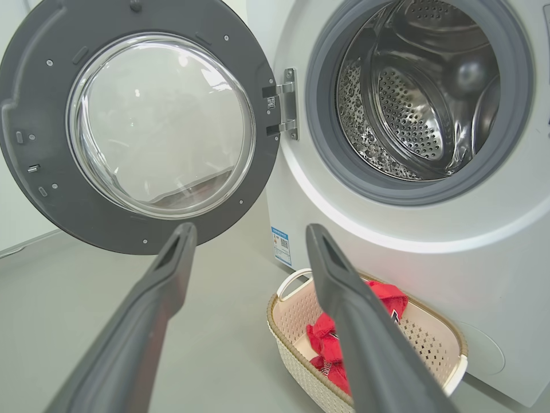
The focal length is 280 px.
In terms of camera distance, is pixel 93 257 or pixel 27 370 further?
pixel 93 257

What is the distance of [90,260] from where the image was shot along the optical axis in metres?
0.894

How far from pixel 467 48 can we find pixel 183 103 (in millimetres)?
408

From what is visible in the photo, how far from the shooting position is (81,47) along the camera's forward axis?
351mm

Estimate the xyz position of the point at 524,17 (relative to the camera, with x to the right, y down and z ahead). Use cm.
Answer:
(25.5, -19.3, 31.6)

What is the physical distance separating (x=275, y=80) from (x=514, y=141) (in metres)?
0.384

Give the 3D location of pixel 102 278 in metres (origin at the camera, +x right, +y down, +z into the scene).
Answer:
(-0.546, 0.225, 0.807)

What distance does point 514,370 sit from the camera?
0.436m

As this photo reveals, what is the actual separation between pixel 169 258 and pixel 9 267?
1251 millimetres

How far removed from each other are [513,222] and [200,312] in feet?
2.091

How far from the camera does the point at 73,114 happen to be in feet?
1.172

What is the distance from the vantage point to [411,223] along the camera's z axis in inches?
19.27

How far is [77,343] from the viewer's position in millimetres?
603

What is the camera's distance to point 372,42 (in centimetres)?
51.2

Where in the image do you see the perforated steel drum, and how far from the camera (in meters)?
(406, 109), 0.531 meters

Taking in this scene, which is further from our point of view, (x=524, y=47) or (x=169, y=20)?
(x=169, y=20)

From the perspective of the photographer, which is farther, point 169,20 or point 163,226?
point 163,226

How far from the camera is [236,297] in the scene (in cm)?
73.4
